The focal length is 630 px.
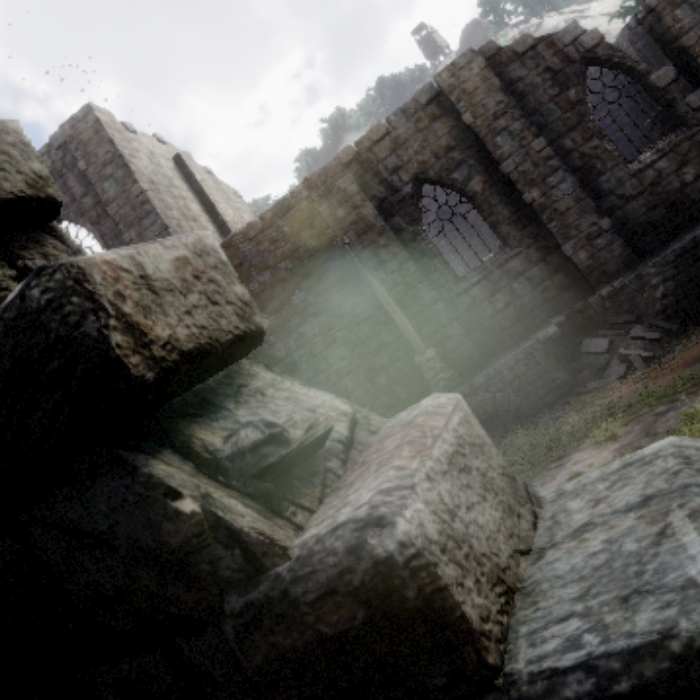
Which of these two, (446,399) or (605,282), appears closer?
(446,399)

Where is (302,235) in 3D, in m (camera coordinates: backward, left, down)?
(-17.63, 1.38, -3.30)

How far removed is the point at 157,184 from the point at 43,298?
1888 cm

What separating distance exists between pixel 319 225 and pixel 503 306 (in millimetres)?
5522

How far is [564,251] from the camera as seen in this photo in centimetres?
1617

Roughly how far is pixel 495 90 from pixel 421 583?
1656 cm

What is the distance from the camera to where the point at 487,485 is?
1910mm

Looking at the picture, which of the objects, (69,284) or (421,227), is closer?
(69,284)

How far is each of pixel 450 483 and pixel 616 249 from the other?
16.0 meters

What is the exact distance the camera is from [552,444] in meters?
12.5

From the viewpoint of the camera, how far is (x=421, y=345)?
52.5 feet

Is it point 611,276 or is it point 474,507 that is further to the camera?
point 611,276

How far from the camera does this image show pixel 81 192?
18.6 m

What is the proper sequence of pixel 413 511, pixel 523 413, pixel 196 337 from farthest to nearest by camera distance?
pixel 523 413
pixel 196 337
pixel 413 511

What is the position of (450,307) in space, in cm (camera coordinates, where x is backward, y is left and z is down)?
(-1727, -275, -120)

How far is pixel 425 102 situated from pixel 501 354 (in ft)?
23.3

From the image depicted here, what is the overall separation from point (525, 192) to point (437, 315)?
3.99 m

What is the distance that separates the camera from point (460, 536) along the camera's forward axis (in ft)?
5.32

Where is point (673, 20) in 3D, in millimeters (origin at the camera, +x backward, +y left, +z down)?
(-14913, -8166, -8270)

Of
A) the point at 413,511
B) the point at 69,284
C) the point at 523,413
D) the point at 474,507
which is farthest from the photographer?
the point at 523,413

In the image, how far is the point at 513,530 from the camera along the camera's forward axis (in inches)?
74.2

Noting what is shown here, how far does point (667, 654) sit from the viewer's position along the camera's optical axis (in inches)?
50.1

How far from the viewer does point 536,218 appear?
1648 centimetres
